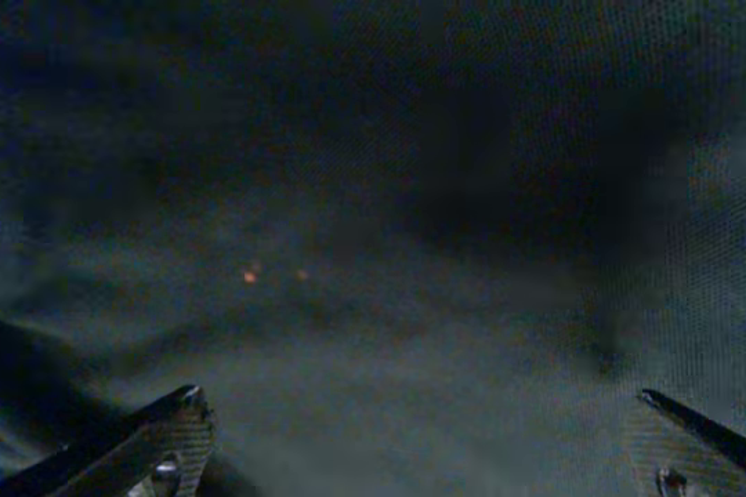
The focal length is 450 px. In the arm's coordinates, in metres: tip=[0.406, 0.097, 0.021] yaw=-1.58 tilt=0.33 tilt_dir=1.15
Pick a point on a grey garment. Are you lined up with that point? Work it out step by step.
Grey garment: pixel (352, 211)
Spot straight below the gripper: (451, 343)
Error right in the image ≈ -0.028 m
Error up in the image ≈ 0.035 m
Image right, in the arm's axes = (cos(yaw), sin(yaw)) = (cos(-1.58), sin(-1.58)) = (-0.009, -1.000)
Image up, in the arm's axes = (-sin(yaw), cos(yaw)) = (1.000, -0.009)
Move = error right × image right + error up × image up = -0.028 × (-0.009, -1.000) + 0.035 × (1.000, -0.009) = (0.035, 0.028) m
Goal = tip + move = (0.406, 0.097) + (0.035, 0.028) = (0.441, 0.125) m
Distance to move = √(0.035² + 0.028²) = 0.045 m
Lined up (within 0.02 m)? 0.045 ≥ 0.02, so no
